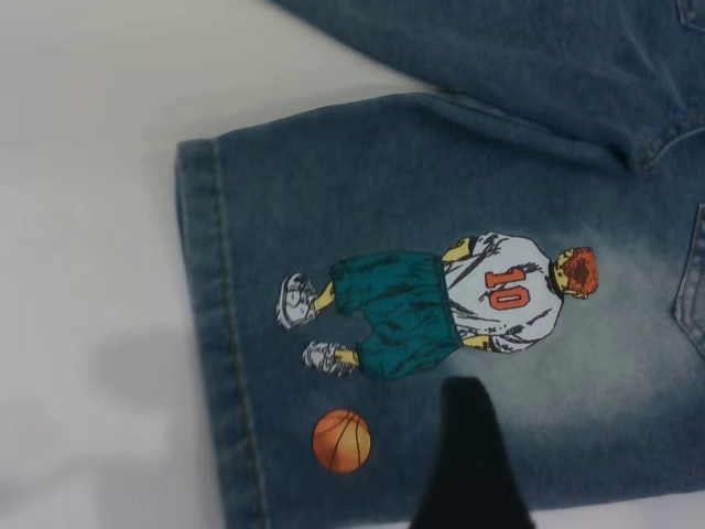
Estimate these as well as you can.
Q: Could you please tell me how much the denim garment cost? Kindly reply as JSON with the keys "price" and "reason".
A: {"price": null, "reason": "The photo does not show what the garment cost, so I can't tell."}
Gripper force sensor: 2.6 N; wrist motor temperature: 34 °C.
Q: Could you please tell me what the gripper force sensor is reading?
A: The gripper force sensor is reading 2.6 N.
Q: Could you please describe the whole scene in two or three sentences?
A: A blue denim garment lies on a pale surface, with one of its legs in full view. The leg is decorated with a figure seen from behind, wearing a white shirt numbered 10 and green shorts, with a basketball nearby. A dark, out-of-focus shape pokes in from the bottom edge.
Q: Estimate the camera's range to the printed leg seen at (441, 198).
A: The camera is separated from the printed leg seen at (441, 198) by 29.4 cm.
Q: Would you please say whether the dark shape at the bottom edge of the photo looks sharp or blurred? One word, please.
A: Blurred
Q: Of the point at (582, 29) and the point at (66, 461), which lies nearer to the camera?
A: Looking at the point at (582, 29) and the point at (66, 461), what sits nearer the lens is the point at (66, 461).
